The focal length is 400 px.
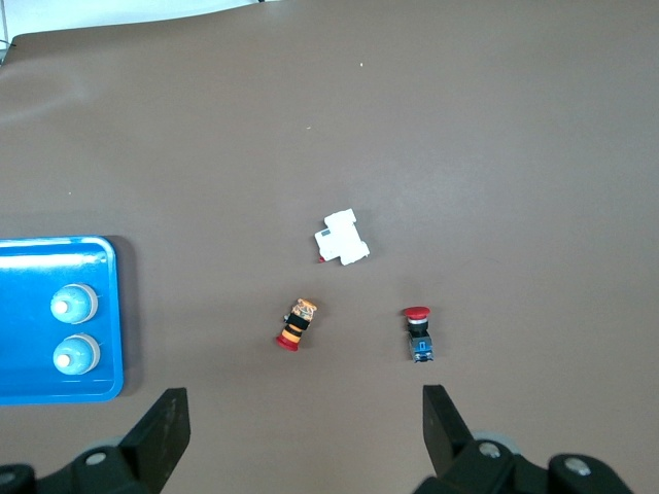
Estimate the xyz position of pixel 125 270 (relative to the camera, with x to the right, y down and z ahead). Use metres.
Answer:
(-0.338, 0.035, 0.648)

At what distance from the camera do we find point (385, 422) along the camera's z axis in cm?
63.5

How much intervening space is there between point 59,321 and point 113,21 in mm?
497

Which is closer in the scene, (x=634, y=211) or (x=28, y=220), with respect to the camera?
(x=634, y=211)

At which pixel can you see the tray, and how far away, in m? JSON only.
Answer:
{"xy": [32, 389], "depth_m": 0.649}

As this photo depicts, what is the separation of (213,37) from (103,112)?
0.710 feet

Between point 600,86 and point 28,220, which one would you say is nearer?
point 600,86

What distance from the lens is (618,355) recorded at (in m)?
0.614

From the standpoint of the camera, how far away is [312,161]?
0.627 meters

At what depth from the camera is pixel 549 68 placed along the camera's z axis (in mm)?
606

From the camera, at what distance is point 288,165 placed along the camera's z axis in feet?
2.065

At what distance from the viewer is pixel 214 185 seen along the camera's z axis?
0.636 metres

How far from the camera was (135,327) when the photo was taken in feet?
2.135

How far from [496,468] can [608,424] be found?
0.688 m

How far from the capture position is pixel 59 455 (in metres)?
0.665

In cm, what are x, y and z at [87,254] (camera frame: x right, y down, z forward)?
(-40.0, 1.0, 64.6)

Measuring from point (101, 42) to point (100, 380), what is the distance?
55.0 cm
